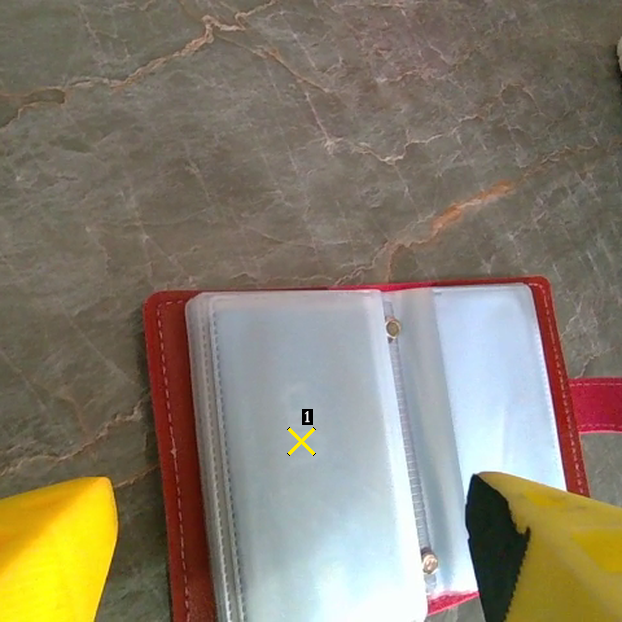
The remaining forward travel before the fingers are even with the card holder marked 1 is 3.7 cm.
